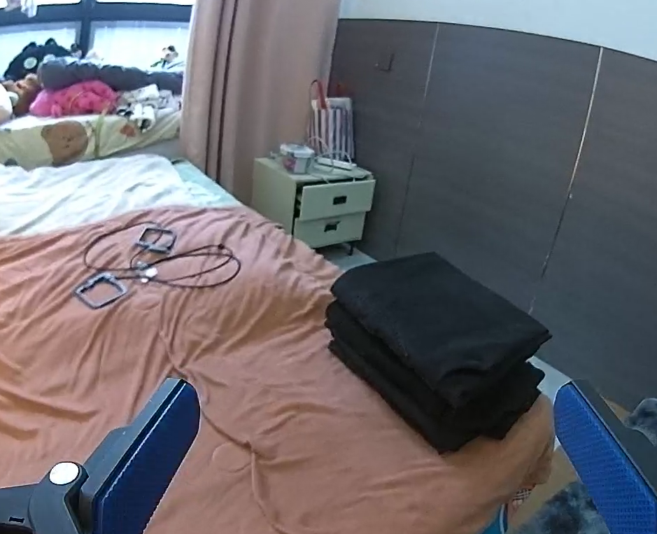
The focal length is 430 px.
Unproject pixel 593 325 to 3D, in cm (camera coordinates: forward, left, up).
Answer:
(121.4, -87.0, -20.0)

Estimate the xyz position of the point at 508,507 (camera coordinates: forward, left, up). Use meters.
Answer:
(0.590, -0.289, -0.408)

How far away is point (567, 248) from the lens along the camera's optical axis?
1.26 meters

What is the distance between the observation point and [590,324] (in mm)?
1222

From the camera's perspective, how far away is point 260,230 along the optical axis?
1.08 metres

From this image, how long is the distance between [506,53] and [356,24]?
834 millimetres

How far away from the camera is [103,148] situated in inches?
61.13

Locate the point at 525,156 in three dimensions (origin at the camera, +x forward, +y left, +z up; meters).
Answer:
(1.317, -0.665, 0.378)

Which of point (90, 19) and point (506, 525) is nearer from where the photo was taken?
point (506, 525)

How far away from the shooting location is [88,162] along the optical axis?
1412 mm

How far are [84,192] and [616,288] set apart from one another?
1.70m

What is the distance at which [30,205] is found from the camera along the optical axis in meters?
1.01

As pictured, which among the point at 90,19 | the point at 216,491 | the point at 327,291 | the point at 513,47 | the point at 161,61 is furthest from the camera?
the point at 161,61

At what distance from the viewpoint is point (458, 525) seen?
44.2cm

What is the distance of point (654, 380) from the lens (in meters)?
1.05

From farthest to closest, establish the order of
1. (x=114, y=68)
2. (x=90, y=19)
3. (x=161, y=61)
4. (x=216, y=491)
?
(x=161, y=61) > (x=90, y=19) > (x=114, y=68) > (x=216, y=491)

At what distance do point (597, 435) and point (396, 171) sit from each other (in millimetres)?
1790

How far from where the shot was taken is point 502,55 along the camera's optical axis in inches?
51.27

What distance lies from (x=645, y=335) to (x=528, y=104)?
86.6 centimetres

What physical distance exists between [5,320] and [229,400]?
45.1 centimetres

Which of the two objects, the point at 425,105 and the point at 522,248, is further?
the point at 425,105

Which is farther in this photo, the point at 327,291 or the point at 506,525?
the point at 327,291

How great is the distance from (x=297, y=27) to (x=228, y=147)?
2.059ft
